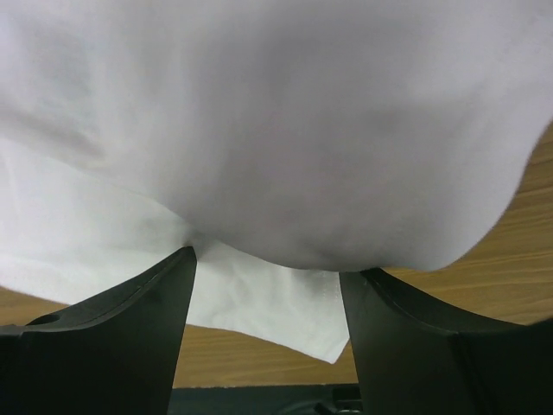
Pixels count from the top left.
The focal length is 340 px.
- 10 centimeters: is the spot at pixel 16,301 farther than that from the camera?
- Yes.
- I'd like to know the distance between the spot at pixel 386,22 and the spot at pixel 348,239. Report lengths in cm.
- Approximately 7.7 centimeters.
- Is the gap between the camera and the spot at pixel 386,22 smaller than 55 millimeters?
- No.
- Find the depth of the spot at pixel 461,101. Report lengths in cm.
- The spot at pixel 461,101 sits about 9.8 centimeters away.
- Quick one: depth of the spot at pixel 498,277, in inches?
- Its depth is about 6.1 inches.
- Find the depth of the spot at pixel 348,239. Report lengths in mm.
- 135 millimeters from the camera.
